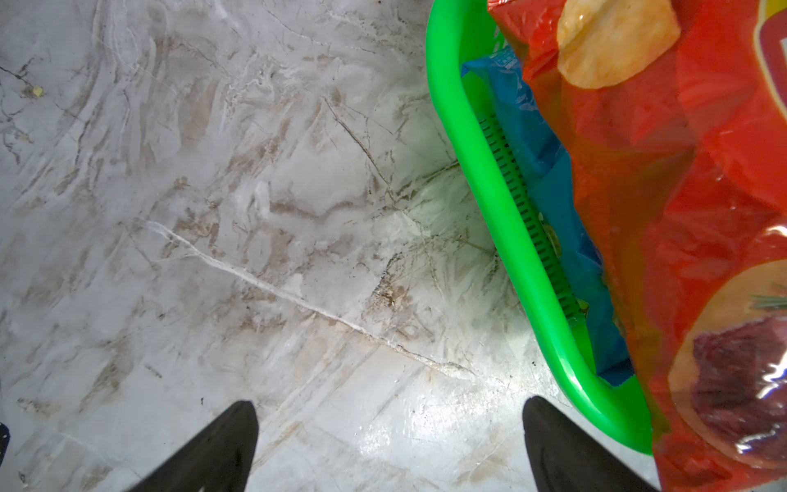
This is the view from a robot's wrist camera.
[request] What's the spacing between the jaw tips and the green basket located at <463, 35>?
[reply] Approximately 176 mm
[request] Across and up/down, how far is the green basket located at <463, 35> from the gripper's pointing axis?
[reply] 41 mm to the right / 120 mm up
